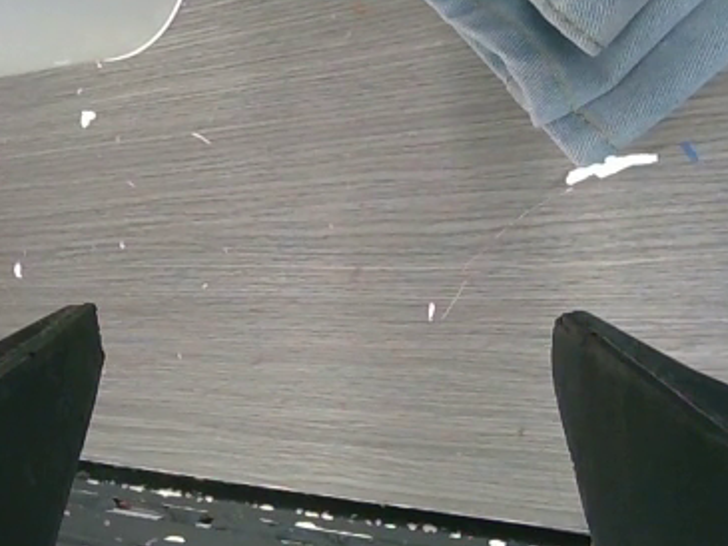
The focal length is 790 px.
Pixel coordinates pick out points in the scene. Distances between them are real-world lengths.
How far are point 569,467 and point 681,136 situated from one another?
0.137 m

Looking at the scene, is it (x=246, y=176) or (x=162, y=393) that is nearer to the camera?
(x=246, y=176)

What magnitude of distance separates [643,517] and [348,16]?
22.8 centimetres

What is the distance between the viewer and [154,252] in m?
0.371

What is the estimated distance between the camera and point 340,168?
0.314 meters

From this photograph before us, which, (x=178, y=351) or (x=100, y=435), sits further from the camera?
(x=100, y=435)

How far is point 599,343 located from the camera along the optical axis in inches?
4.98

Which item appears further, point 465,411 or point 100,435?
point 100,435

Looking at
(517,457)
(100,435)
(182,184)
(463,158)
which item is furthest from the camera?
(100,435)

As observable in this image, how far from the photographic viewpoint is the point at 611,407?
0.121 m

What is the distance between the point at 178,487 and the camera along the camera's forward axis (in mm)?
421

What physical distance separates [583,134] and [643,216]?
48 mm

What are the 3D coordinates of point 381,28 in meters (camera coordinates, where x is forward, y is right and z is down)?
(0.287, 0.007, -0.091)

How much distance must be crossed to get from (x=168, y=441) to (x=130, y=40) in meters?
0.208

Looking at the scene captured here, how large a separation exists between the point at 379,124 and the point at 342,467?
0.531ft

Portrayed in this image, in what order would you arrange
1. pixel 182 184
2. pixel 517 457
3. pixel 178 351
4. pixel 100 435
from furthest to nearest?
1. pixel 100 435
2. pixel 178 351
3. pixel 182 184
4. pixel 517 457

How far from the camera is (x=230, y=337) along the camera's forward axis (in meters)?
0.369

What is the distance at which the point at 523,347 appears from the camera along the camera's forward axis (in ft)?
1.011

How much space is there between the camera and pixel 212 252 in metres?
0.356

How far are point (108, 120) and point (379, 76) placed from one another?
5.46 inches

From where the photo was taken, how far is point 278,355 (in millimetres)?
361

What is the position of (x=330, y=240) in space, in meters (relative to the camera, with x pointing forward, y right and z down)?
(0.328, -0.014, -0.014)

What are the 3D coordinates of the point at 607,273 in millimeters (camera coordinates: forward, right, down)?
(284, 87, 0)
